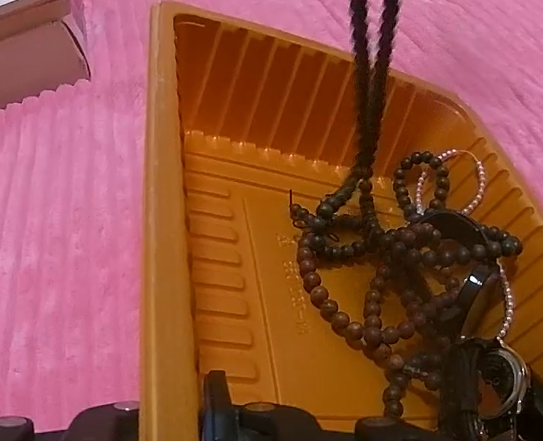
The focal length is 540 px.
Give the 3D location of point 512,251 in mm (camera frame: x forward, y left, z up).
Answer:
(245, -118, -13)

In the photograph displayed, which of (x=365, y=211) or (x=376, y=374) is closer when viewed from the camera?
(x=376, y=374)

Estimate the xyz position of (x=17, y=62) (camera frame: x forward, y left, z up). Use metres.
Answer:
(0.438, 0.226, 0.148)

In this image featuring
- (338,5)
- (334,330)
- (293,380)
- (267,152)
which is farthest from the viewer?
(338,5)

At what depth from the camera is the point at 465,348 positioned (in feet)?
0.73

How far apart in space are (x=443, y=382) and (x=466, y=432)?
1.13 inches

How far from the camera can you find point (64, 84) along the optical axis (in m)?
0.46

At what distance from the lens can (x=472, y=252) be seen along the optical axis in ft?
0.84

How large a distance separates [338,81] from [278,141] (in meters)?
0.05

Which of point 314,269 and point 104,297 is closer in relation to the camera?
point 314,269

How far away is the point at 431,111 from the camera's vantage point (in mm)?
313

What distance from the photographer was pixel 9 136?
0.42 metres

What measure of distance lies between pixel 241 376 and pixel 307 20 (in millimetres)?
401

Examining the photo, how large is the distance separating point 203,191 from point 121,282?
0.291 ft

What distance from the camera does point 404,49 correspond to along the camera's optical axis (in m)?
0.45

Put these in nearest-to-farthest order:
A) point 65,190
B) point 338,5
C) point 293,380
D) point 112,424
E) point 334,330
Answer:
point 112,424 → point 293,380 → point 334,330 → point 65,190 → point 338,5

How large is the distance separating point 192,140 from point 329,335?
126mm

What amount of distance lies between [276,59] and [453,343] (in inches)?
6.54

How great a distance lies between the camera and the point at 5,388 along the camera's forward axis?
258mm

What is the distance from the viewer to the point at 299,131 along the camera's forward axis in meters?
0.30

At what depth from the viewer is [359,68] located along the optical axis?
28.3cm

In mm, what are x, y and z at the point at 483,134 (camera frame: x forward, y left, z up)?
(290, -122, 50)

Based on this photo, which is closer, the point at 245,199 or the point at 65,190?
the point at 245,199
